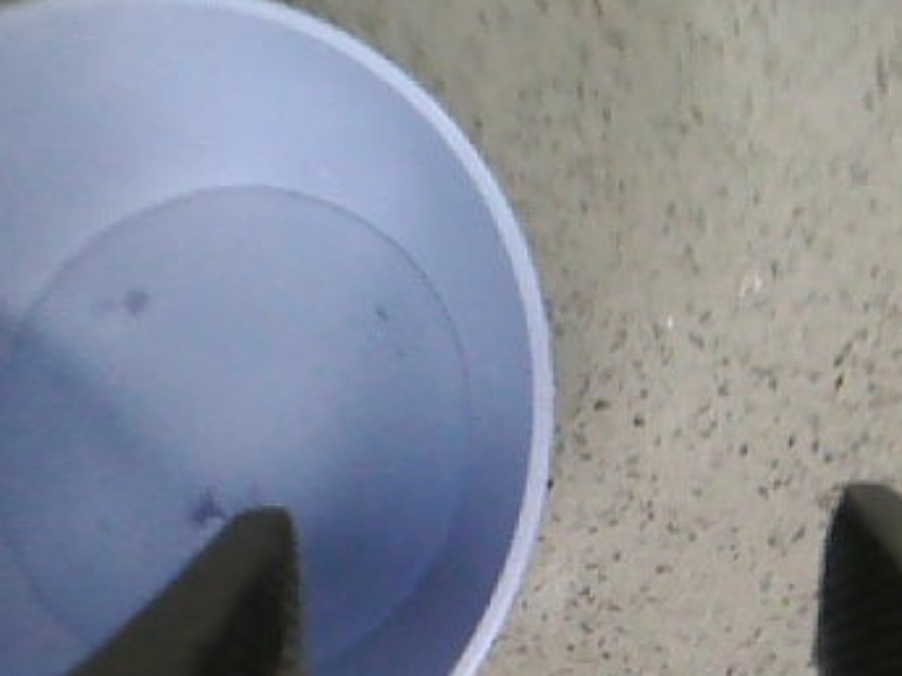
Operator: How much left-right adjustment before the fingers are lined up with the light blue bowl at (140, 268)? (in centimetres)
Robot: left by 8.8
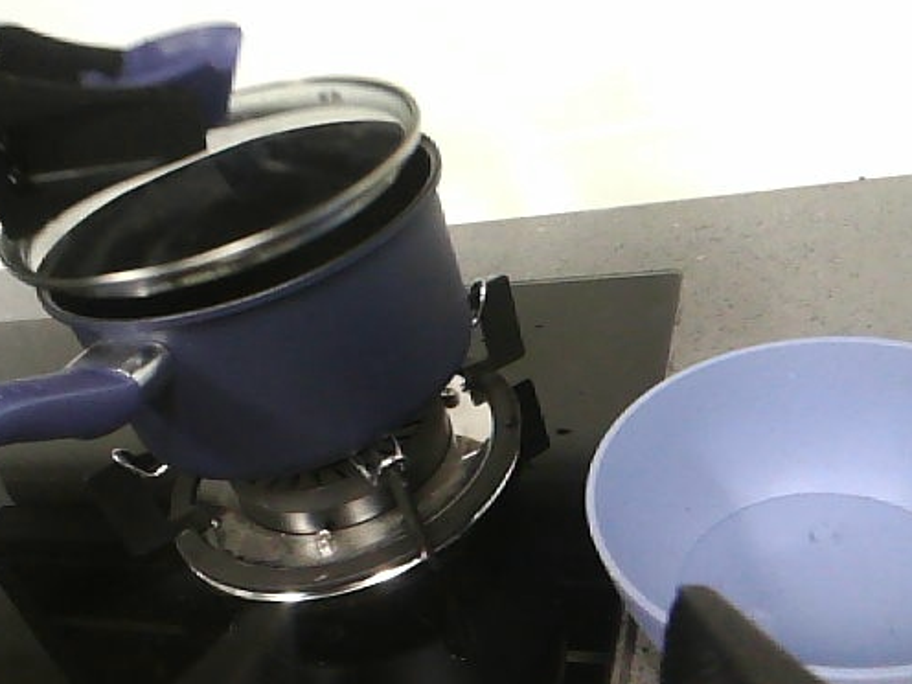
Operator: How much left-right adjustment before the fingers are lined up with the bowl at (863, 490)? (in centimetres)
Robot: right by 14.7
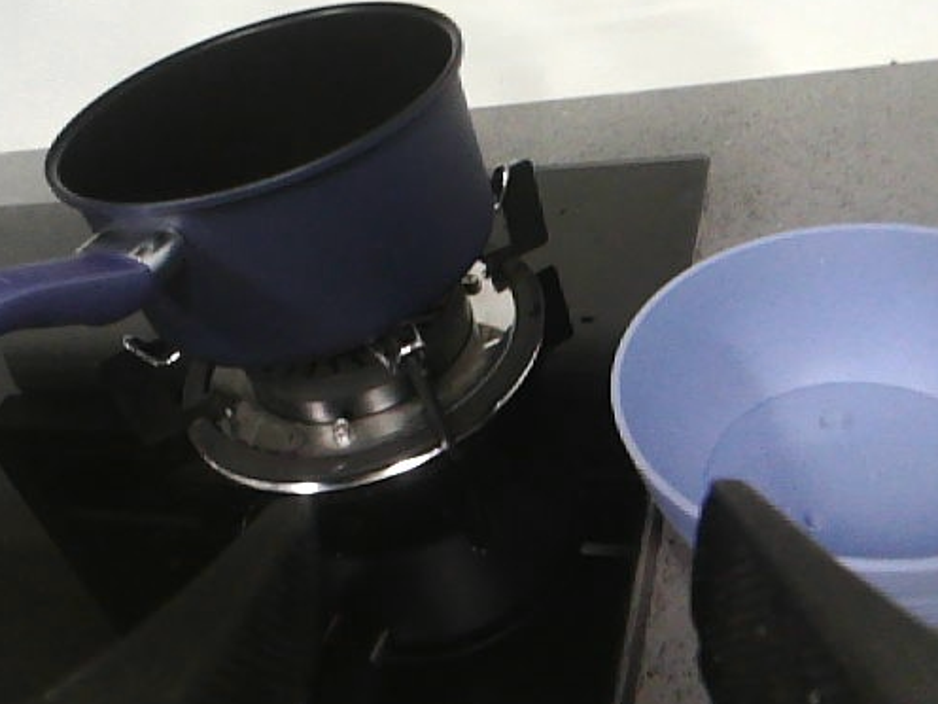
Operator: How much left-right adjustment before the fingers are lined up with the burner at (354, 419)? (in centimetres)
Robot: left by 6.5
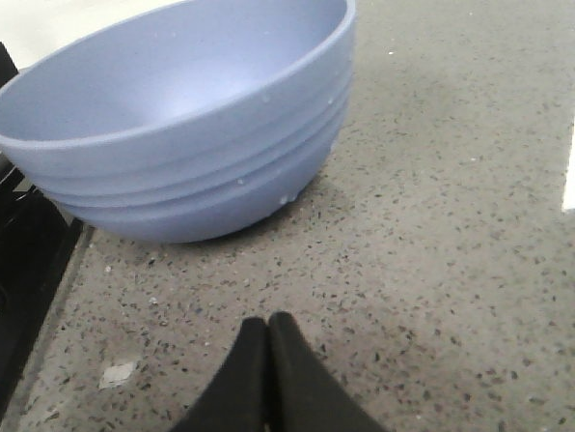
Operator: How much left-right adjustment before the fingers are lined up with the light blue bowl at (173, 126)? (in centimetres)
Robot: left by 2.7
